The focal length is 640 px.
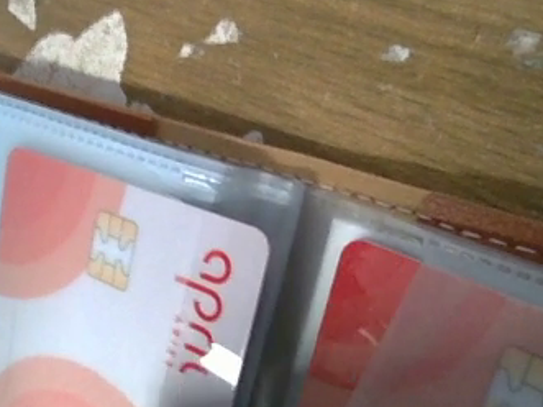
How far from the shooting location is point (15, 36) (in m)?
0.124

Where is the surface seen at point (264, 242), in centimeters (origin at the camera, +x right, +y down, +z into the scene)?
(-0.1, 0.5, 8.6)

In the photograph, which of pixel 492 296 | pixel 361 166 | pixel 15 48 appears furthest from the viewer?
pixel 15 48

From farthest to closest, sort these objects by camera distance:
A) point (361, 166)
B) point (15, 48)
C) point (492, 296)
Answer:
point (15, 48) > point (361, 166) > point (492, 296)

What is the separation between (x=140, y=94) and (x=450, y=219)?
0.056 m

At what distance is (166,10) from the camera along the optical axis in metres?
0.107

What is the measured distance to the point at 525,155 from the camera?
83 millimetres

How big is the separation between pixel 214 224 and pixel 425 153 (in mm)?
30

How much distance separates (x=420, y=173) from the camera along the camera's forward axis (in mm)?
89

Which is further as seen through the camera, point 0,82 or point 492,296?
point 0,82

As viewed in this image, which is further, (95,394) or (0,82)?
(0,82)

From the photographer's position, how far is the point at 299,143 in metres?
0.096

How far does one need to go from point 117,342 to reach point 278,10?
0.056m

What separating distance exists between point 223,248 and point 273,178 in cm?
1.2

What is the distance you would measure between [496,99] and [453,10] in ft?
0.041

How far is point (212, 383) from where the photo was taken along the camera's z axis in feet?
0.295

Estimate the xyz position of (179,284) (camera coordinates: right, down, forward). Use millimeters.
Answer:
(-13, 12, 92)

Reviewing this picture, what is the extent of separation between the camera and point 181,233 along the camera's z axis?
0.092 meters

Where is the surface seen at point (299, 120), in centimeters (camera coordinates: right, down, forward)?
(0.4, -1.2, 9.6)

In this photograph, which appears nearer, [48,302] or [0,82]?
[48,302]

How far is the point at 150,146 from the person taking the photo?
0.097 meters

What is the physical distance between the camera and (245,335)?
87mm
